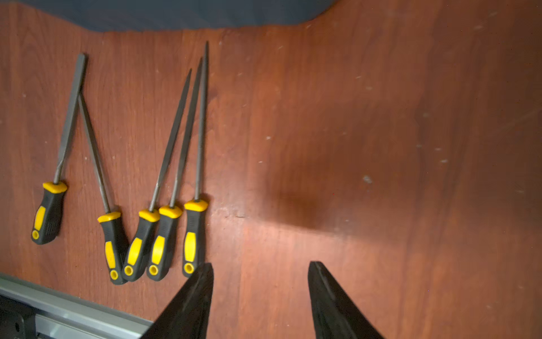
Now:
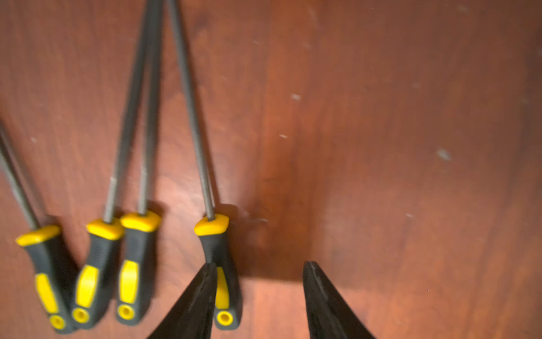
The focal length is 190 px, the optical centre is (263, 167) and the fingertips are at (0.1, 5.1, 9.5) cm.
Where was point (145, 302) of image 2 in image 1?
[165, 266]
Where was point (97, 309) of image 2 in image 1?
[138, 268]
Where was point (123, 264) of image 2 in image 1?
[157, 238]
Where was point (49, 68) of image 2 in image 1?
[128, 117]
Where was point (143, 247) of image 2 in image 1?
[169, 228]
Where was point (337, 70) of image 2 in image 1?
[293, 122]
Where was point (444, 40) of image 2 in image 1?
[356, 106]
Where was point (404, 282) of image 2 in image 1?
[348, 272]
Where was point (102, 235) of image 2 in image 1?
[147, 219]
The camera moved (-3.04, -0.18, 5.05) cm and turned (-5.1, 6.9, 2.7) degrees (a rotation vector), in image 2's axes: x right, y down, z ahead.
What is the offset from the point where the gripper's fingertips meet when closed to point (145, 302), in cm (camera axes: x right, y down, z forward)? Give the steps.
Same point in image 1: (165, 266)
Lens distortion: small
Corrected for the turn = (165, 266) rotated by (5.1, -6.9, -2.7) degrees = (144, 256)
Disparity in y = 256 − 302 = -46 px
Pixels from centre = 256 − 167 = 89 px
Depth = (focal length × move down − pixels from centre × move ahead) ÷ disparity = (190 × (-0.18) − 89 × 5.05) ÷ (-46) = (-34.2 − 449.45) ÷ (-46) = -483.65 ÷ (-46) = 10.5 cm
Right of the camera ≈ -6.5 cm
Down from the camera ≈ 7.0 cm
Offset = (right, down, depth) − fingertips = (-6.5, 7.0, 10.5) − (0.1, 5.1, 9.5) = (-6.6, 1.9, 1.0) cm
Between the fingers? no
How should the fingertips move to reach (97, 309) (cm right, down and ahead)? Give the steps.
Same point in image 1: (138, 268)
Lens distortion: small
Corrected for the turn = (138, 268) rotated by (5.1, -6.9, -2.7) degrees = (114, 262)
Disparity in y = 262 − 309 = -47 px
Pixels from centre = 262 − 167 = 95 px
Depth = (focal length × move down − pixels from centre × move ahead) ÷ disparity = (190 × (-0.18) − 95 × 5.05) ÷ (-47) = (-34.2 − 479.75) ÷ (-47) = -513.95 ÷ (-47) = 10.9 cm
Right of the camera ≈ -9.6 cm
Down from the camera ≈ 7.6 cm
Offset = (right, down, depth) − fingertips = (-9.6, 7.6, 10.9) − (0.1, 5.1, 9.5) = (-9.7, 2.5, 1.4) cm
Between the fingers? no
